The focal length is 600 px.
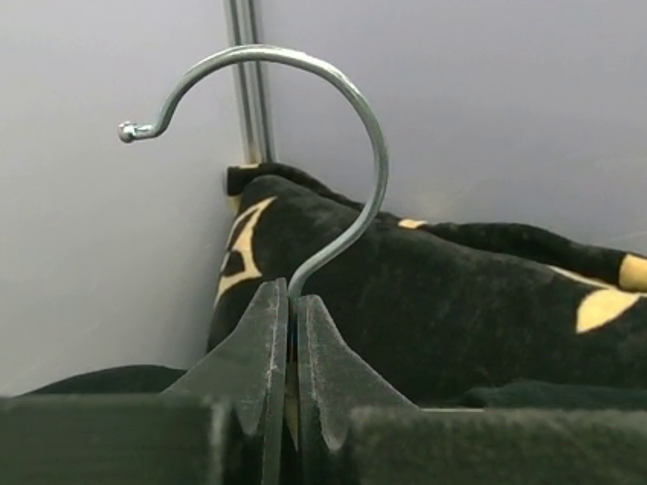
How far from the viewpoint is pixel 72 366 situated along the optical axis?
63.3 cm

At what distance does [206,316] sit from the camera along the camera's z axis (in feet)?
2.626

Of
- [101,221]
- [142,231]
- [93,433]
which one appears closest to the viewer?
[93,433]

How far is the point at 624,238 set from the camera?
0.589 metres

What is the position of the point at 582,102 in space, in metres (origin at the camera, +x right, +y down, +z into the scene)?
(0.237, -0.128, 0.553)

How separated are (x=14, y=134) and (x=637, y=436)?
57.1cm

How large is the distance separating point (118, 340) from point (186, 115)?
27.2 cm

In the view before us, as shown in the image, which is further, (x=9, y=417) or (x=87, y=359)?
(x=87, y=359)

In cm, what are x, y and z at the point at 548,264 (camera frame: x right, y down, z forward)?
(21.1, 2.1, 56.8)

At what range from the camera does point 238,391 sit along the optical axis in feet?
0.270

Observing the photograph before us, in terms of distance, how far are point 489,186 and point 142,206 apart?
37.9 centimetres

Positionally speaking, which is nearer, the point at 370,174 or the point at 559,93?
the point at 559,93

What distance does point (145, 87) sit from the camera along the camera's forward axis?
0.619 metres

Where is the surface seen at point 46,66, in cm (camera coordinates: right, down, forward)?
(-25.0, -15.9, 52.2)

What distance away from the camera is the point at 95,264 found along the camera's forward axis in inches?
24.57

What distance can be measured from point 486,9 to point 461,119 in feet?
0.368

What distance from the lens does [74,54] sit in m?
0.540

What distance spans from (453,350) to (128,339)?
386 mm

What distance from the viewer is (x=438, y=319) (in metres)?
0.520

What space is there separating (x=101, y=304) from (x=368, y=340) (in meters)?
0.303

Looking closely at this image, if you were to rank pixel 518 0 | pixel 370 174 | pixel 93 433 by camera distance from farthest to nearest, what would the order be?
pixel 370 174, pixel 518 0, pixel 93 433

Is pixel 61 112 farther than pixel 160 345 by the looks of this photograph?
No

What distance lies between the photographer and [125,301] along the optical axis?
0.673m
